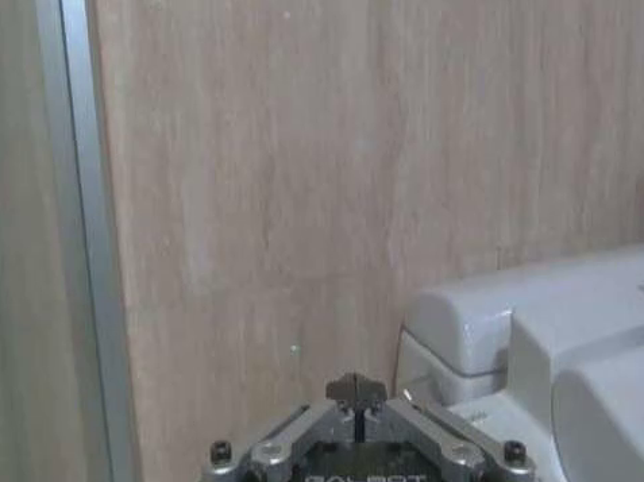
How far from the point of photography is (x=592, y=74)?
2.490 feet

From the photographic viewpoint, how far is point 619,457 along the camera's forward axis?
34.9 centimetres

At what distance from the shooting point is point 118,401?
0.529 meters

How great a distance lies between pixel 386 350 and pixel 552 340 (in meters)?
0.283

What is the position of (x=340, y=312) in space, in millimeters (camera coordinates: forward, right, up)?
(643, 28, -79)

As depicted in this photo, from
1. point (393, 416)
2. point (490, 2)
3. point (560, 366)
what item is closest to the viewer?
point (393, 416)

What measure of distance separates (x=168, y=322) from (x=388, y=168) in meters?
0.341

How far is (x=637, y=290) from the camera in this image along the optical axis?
1.615 ft

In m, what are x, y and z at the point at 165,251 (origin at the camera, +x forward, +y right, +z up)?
(0.560, -0.195, -0.011)

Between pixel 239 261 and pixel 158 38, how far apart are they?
0.224 meters

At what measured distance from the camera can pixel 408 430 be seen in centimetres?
14.9

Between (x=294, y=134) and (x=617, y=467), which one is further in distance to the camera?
(x=294, y=134)

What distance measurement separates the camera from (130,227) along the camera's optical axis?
0.545m

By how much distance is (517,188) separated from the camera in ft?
2.391

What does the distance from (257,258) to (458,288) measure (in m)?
0.268

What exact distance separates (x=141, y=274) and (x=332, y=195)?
0.260 meters

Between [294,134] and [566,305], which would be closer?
[566,305]

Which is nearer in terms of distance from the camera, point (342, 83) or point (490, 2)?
point (342, 83)

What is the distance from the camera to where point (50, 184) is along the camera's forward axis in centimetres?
48.3

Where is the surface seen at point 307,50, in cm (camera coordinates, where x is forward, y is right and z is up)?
(59.1, -1.9, 18.9)

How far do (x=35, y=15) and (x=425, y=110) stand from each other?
0.488 meters

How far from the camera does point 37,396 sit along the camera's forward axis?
498mm

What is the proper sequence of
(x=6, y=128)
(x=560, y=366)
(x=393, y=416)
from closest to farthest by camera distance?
1. (x=393, y=416)
2. (x=560, y=366)
3. (x=6, y=128)
